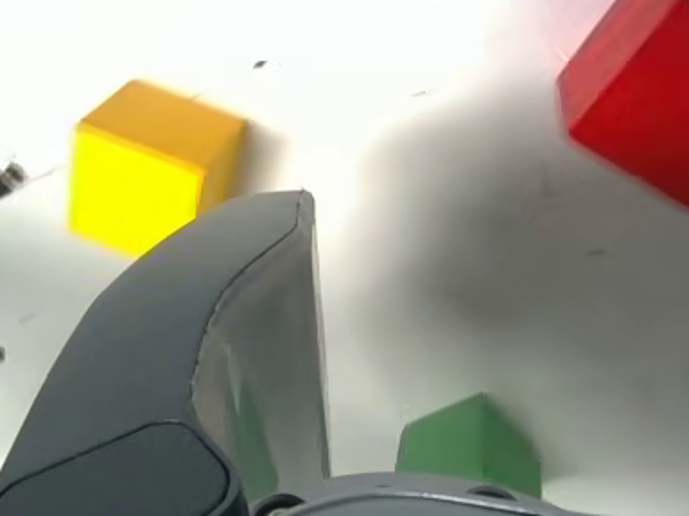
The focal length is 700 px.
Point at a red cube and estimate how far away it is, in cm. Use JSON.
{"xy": [679, 92], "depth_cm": 15.6}
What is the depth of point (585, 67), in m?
0.180
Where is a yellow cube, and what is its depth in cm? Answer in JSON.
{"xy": [156, 153], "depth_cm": 20.0}
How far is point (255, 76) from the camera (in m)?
0.221
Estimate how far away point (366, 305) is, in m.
0.261
